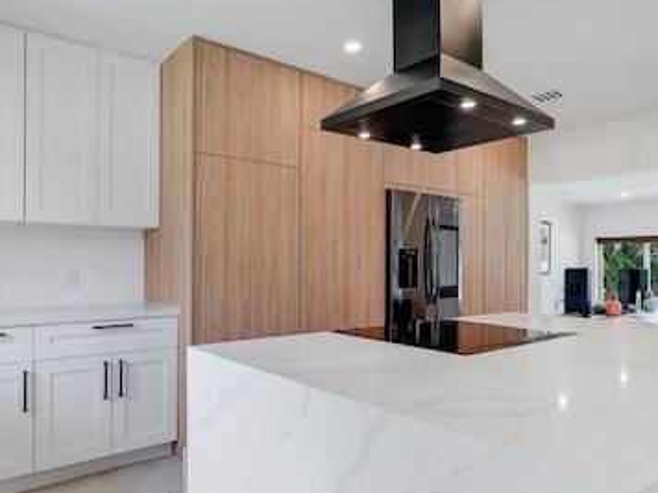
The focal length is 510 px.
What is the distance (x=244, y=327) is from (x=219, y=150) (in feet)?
3.34

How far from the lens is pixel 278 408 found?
1180mm

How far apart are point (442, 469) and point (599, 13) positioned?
2.72 metres

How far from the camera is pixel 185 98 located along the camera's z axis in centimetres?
294

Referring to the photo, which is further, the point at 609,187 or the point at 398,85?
the point at 609,187

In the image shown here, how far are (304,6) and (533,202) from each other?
11.0 feet

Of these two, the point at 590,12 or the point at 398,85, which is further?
the point at 590,12

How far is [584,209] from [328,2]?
6683mm

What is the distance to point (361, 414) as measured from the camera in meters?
0.96

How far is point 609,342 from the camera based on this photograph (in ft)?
5.96

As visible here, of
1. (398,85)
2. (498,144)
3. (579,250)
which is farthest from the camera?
(579,250)

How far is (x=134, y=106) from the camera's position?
124 inches

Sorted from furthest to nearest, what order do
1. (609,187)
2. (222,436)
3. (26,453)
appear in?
1. (609,187)
2. (26,453)
3. (222,436)

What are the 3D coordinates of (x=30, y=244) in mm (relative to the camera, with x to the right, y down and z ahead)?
(-1793, 3, 3059)

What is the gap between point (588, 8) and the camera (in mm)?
2670

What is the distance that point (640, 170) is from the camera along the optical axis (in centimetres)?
424

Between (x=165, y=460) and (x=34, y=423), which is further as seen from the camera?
(x=165, y=460)

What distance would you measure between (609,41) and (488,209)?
1.81m

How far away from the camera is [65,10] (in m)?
2.65

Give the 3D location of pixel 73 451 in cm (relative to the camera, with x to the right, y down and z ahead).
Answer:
(-134, 108, 255)

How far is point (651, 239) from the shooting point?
7259 mm

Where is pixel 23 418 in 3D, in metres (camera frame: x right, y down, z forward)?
(-1.50, 0.85, 2.42)

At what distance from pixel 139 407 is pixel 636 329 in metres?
2.53
